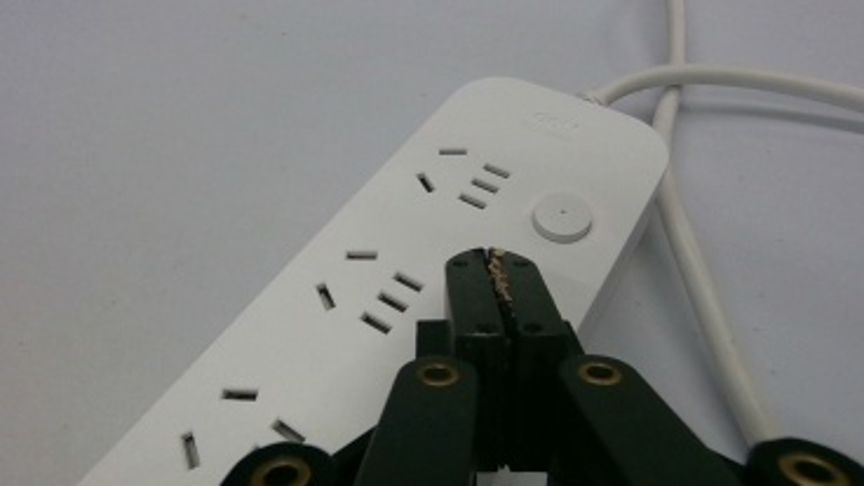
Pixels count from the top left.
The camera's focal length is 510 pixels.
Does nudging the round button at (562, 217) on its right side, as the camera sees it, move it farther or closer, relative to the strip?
Closer
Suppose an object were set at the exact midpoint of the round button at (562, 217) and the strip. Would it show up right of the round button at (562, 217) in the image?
No
